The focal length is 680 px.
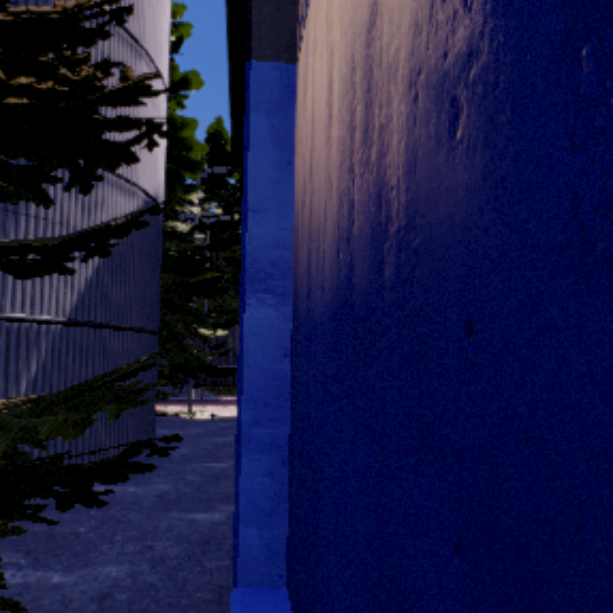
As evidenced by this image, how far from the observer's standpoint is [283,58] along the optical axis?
679cm

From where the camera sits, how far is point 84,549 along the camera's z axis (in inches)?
308

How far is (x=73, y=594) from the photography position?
633 cm

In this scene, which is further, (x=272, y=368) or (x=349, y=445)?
(x=272, y=368)

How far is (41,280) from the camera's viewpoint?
12100 millimetres

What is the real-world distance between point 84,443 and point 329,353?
10495 mm

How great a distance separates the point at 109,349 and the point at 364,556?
12.0 metres

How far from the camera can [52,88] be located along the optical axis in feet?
11.8

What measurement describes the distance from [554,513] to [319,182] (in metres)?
3.65

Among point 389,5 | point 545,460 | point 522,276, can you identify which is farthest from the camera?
point 389,5

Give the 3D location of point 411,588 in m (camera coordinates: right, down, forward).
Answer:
(0.30, 0.79, 1.89)

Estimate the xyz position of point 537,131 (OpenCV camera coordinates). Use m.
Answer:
(0.40, -0.30, 1.14)

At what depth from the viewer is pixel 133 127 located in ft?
14.0

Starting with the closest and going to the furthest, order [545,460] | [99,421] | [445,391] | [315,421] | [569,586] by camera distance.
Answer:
1. [569,586]
2. [545,460]
3. [445,391]
4. [315,421]
5. [99,421]

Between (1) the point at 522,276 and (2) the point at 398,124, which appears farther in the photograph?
(2) the point at 398,124

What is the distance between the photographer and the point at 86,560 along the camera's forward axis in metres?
7.41

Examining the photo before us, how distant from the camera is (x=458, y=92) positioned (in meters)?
1.59

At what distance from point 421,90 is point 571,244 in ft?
3.45

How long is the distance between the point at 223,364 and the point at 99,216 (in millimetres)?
20484

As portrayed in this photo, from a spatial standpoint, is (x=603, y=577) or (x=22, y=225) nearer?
(x=603, y=577)

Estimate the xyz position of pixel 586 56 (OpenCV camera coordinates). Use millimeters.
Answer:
(412, -367, 980)

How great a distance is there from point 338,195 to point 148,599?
14.6 feet

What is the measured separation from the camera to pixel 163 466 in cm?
1391
